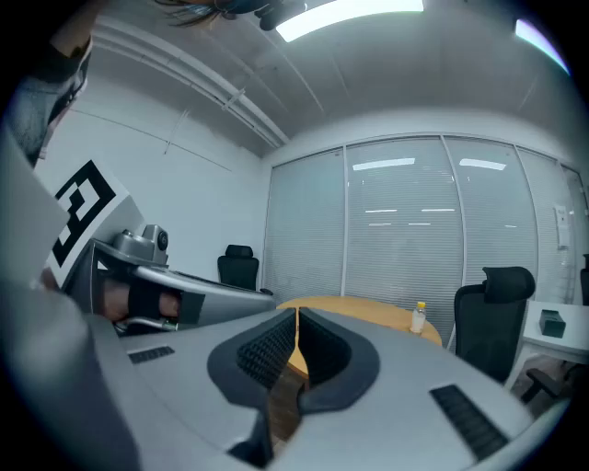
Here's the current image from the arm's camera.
point (317,267) depth estimate ... 141 cm
point (295,269) distance from viewpoint ... 153 cm
distance from camera to point (316,117) ... 157 cm
distance point (317,267) to point (257,183) ... 145 cm
